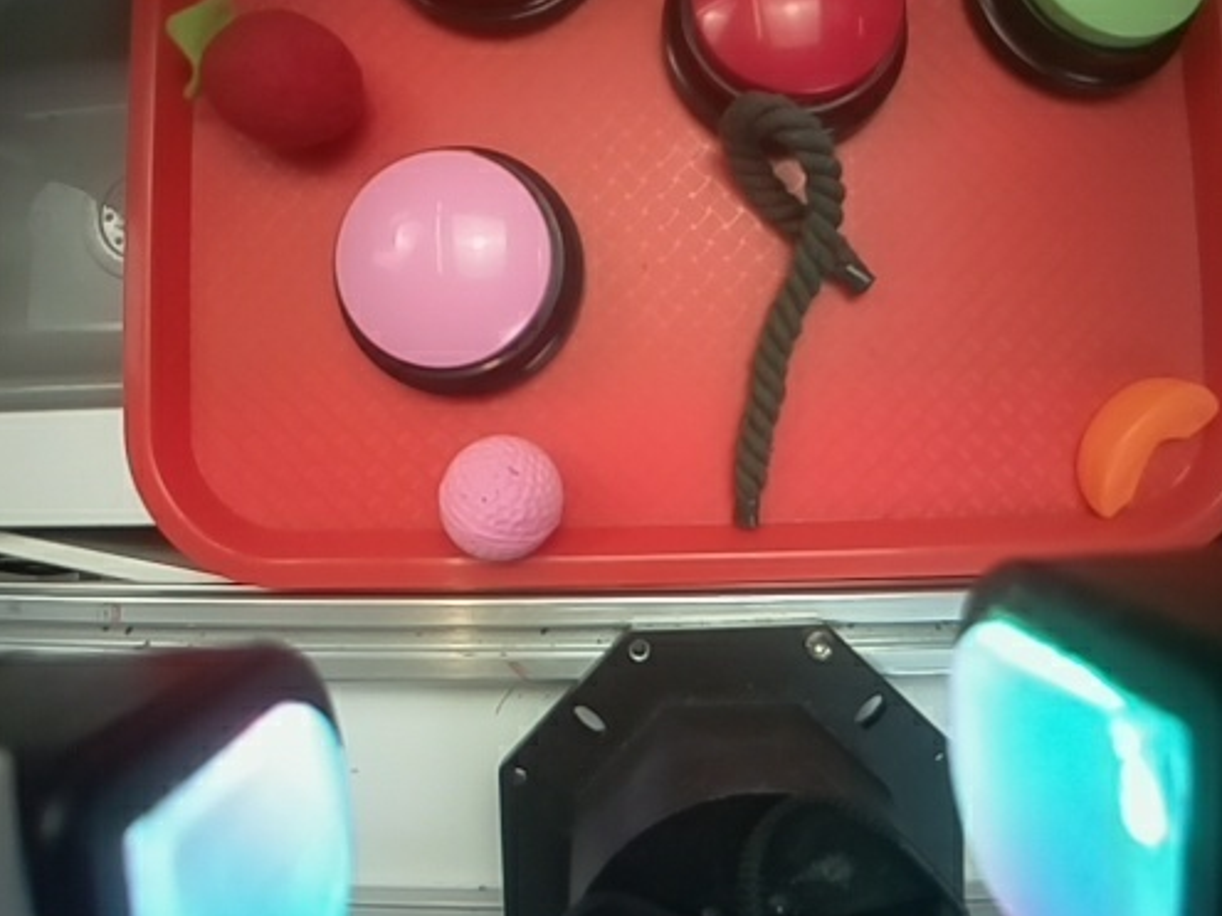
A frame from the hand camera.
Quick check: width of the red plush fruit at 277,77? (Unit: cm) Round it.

That'd be about 4 centimeters.

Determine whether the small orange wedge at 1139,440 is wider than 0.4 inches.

yes

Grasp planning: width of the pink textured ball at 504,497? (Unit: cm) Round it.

I'd estimate 4 centimeters.

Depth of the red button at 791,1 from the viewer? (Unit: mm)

259 millimeters, roughly.

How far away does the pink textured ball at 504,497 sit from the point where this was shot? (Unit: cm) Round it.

Its depth is about 26 centimeters.

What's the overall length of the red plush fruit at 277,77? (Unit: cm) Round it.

Roughly 7 centimeters at its longest.

